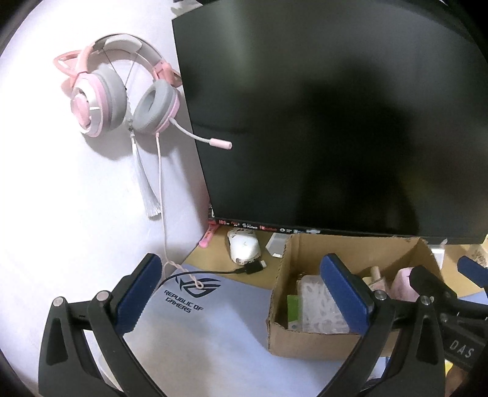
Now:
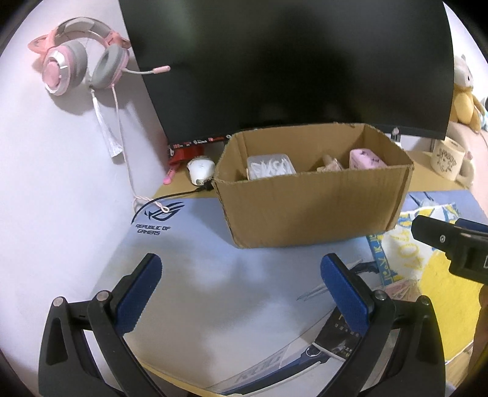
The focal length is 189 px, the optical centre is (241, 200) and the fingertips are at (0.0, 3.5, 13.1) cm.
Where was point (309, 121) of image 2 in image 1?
[365, 227]
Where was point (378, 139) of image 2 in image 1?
[427, 259]
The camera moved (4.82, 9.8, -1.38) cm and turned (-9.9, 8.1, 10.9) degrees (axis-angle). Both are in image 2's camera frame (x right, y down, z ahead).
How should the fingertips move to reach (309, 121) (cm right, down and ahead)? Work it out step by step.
Match in image 1: (365, 227)
Lens distortion: too large to triangulate
Depth by eye ≈ 27.6 cm
Right of the camera ≈ 11.1 cm
Down from the camera ≈ -12.9 cm
From the fingertips = (right, down, depth) - fingertips = (11.1, -12.9, 27.6) - (0.0, 3.5, 13.1) = (11.1, -16.4, 14.5) cm
Between the fingers? no
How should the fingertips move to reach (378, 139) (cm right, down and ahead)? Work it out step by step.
Match in image 1: (427, 259)
Lens distortion: too large to triangulate
Depth by eye ≈ 22.1 cm
Right of the camera ≈ 20.9 cm
Down from the camera ≈ -9.4 cm
From the fingertips = (right, down, depth) - fingertips = (20.9, -9.4, 22.1) - (0.0, 3.5, 13.1) = (20.9, -12.9, 9.0) cm
Between the fingers? no
